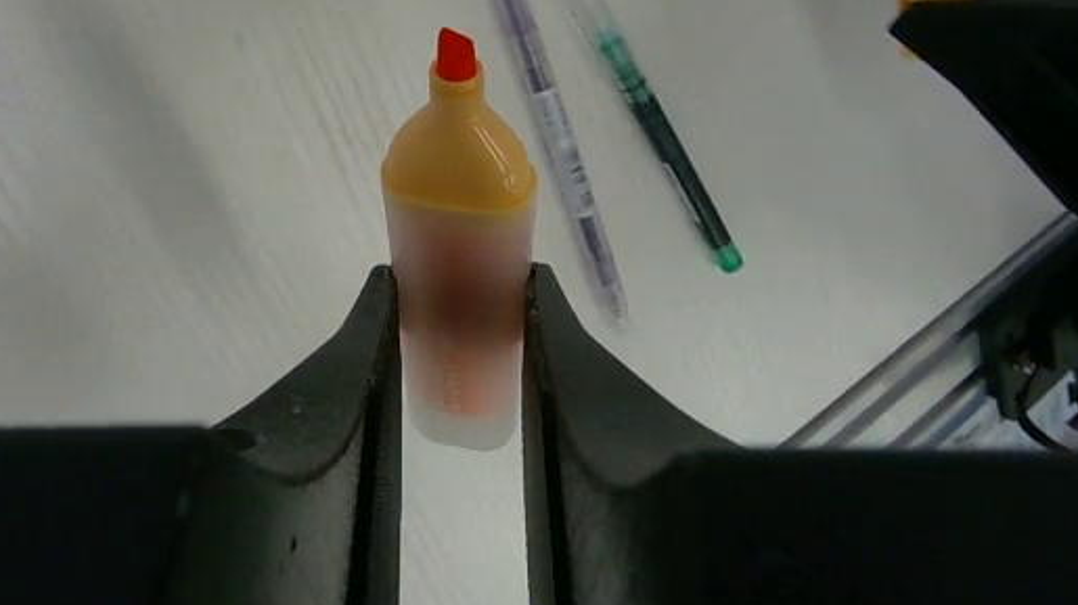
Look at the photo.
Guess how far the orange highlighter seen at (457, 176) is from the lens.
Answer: 121 mm.
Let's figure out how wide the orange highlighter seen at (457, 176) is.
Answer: 23 mm.
